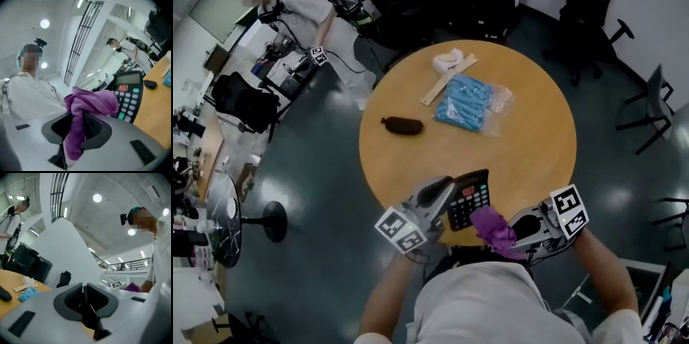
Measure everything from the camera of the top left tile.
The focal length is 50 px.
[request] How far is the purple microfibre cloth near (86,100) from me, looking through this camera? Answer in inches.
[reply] 3.9 in
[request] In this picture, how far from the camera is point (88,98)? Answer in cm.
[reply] 10.0 cm
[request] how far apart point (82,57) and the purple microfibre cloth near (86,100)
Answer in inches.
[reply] 105.7 in
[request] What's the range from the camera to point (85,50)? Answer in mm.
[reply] 2111 mm
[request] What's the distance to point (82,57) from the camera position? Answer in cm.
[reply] 235.3 cm
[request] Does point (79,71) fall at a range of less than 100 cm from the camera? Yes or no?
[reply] no
